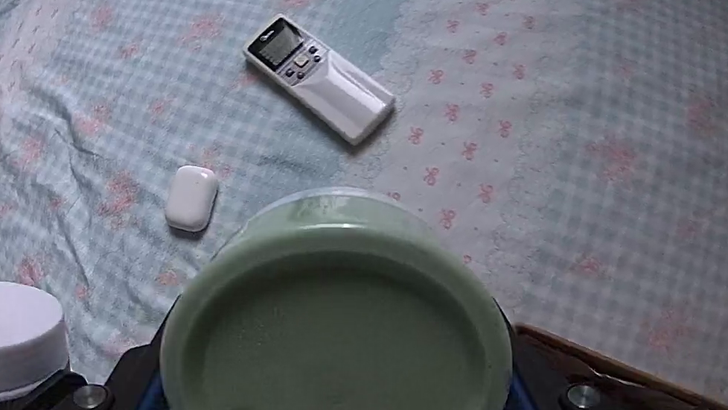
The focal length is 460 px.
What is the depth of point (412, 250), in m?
0.072
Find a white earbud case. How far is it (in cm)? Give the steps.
Pixel: (191, 198)
Endpoints: (182, 235), (200, 166)
Size in the image = √((200 − 182)² + (235 − 166)²) = 71 px
Physical size ≈ 6.4 cm
Depth = focal length × physical size ÷ size in the image = 460 × 6.4 ÷ 71 = 41.5 cm
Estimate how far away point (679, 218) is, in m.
0.320
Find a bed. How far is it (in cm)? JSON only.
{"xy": [593, 96], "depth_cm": 36.9}
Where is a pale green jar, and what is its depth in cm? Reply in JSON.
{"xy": [333, 349], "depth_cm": 7.7}
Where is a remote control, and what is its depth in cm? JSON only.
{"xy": [319, 79], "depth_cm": 40.6}
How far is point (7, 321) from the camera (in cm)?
12.4
